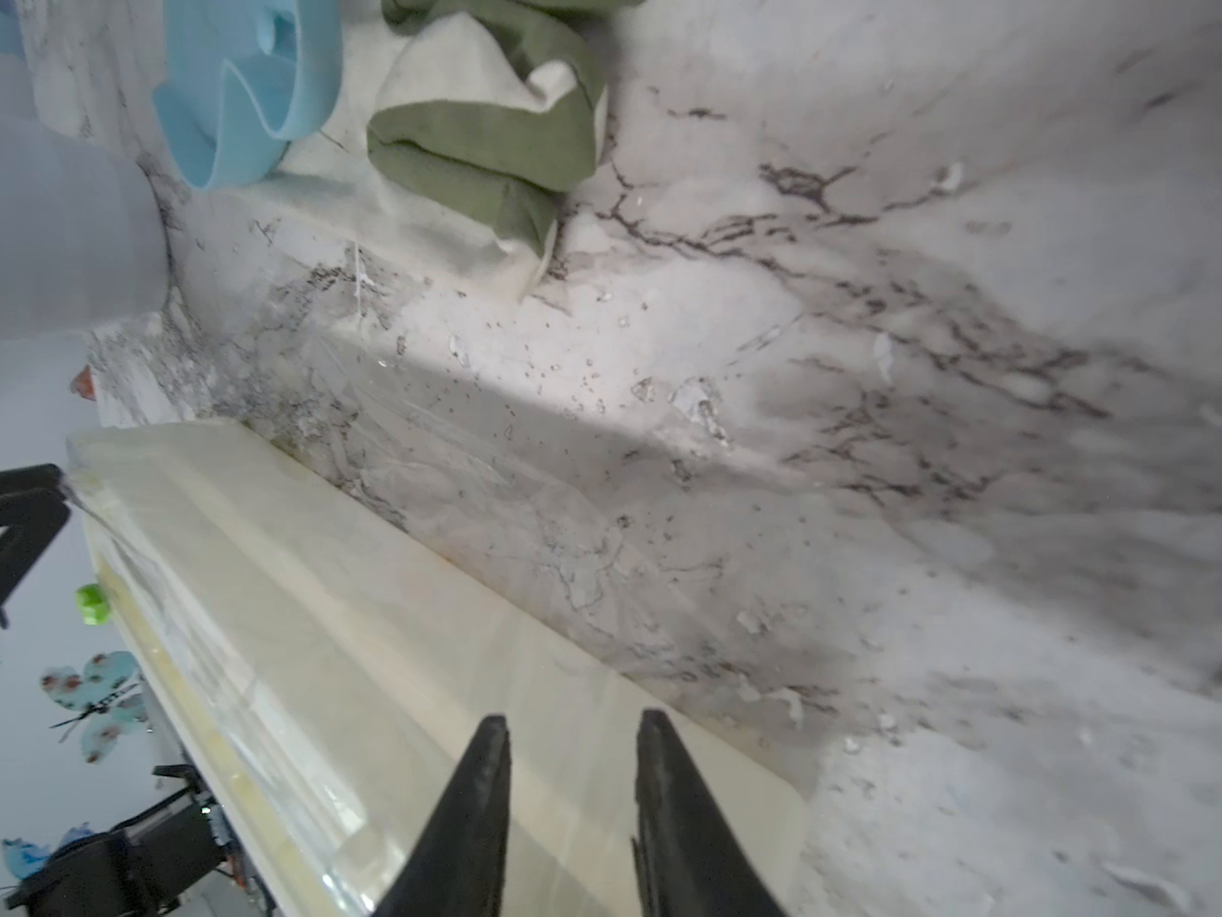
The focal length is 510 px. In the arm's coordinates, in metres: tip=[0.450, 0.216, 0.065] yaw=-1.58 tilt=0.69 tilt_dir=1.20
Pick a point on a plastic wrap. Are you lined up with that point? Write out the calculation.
Plastic wrap: at (348, 616)
Going straight down, the gripper lands at: (689, 617)
Gap right in the picture ≈ -0.090 m
Gap up in the picture ≈ -0.011 m
Picture right, in the arm's axes = (cos(yaw), sin(yaw)) = (cos(-1.58), sin(-1.58)) = (-0.009, -1.000)
Picture up, in the arm's axes = (-sin(yaw), cos(yaw)) = (1.000, -0.009)
Move = gap right × picture right + gap up × picture up = -0.090 × (-0.009, -1.000) + (-0.011) × (1.000, -0.009) = (-0.010, 0.090) m
New position = tip + move = (0.450, 0.216) + (-0.010, 0.090) = (0.440, 0.306) m
Length of the move = √((-0.010)² + 0.090²) = 0.091 m
Lined up (within 0.02 m)? 0.091 ≥ 0.02, so no
